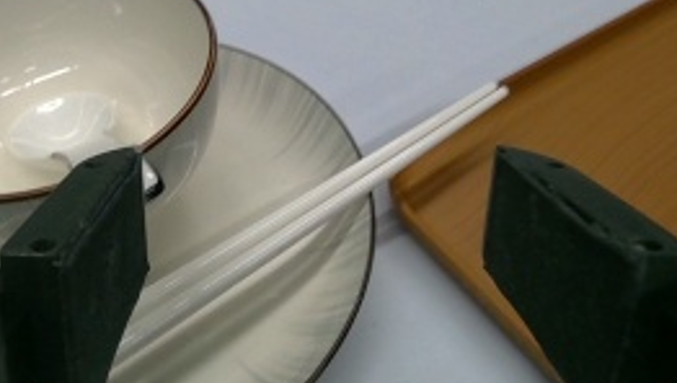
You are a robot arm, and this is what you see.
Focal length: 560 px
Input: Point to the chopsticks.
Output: (319, 203)
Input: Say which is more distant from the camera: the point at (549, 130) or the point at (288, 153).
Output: the point at (549, 130)
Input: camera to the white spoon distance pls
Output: 0.202 m
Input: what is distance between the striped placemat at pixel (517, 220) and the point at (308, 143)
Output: no striped placemat visible
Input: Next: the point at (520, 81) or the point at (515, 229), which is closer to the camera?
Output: the point at (515, 229)
